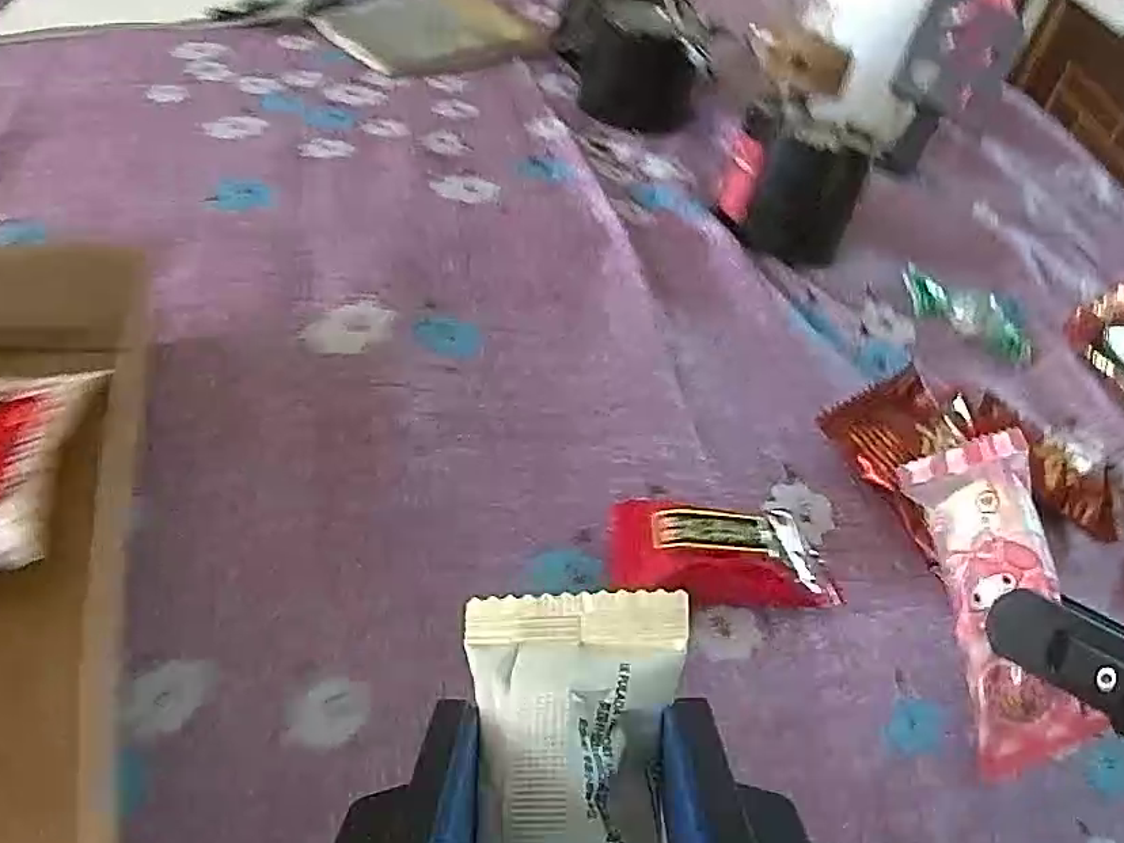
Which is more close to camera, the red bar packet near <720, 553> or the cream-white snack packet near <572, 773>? cream-white snack packet
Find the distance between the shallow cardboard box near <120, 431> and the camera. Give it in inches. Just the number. 6.7
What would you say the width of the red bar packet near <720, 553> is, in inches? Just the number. 1.0
